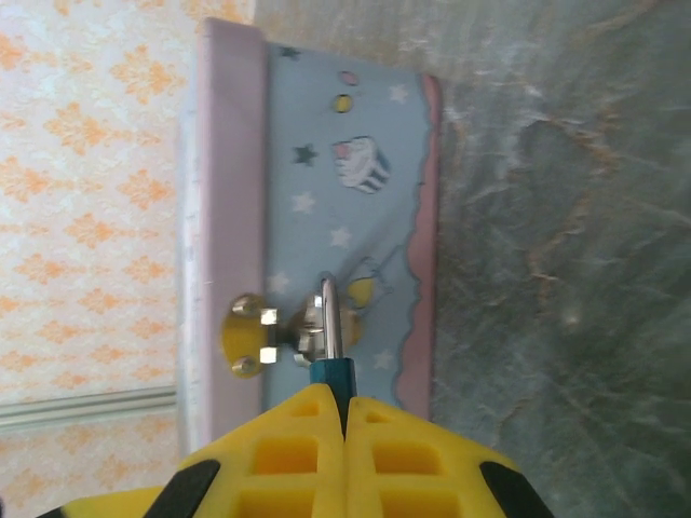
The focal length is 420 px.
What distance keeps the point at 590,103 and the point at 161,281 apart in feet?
2.069

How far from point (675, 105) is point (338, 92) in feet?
0.276

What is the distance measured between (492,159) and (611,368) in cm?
6.1

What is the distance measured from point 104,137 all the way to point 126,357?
43.6cm

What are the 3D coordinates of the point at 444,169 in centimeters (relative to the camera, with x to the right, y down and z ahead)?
(3.1, -2.8, 13.9)

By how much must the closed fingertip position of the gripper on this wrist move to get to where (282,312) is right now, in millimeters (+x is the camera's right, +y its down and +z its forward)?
(-21, -18, 37)

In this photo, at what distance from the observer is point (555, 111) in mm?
100

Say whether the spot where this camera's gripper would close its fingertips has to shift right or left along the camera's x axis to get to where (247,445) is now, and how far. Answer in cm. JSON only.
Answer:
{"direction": "left", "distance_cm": 1.7}

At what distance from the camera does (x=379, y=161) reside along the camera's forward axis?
135 millimetres

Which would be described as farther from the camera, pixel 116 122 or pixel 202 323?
pixel 116 122

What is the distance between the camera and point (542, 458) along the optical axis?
10.3cm

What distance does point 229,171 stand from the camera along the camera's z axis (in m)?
0.122

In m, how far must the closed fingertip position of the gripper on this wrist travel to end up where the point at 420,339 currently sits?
0.056

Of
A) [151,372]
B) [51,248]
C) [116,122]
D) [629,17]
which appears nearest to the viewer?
[629,17]

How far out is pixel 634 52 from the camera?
8.4cm

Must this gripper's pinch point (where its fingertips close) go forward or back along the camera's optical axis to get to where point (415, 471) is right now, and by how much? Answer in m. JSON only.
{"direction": "back", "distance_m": 0.021}

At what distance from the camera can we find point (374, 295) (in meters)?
0.139

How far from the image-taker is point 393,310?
0.141m

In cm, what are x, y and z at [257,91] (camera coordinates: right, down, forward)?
(-2.6, -4.7, 12.0)

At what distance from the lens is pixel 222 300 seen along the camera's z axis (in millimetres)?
123

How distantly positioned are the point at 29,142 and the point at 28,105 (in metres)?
0.043

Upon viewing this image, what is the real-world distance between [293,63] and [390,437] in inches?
4.03

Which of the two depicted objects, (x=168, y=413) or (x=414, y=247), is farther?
(x=168, y=413)

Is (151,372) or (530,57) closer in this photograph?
(530,57)

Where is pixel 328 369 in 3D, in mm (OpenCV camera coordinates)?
(-5, 28, 102)

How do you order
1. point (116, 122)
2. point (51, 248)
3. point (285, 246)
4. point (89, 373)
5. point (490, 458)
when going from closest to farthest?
point (490, 458)
point (285, 246)
point (116, 122)
point (51, 248)
point (89, 373)

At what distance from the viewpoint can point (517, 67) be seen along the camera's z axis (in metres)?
0.110
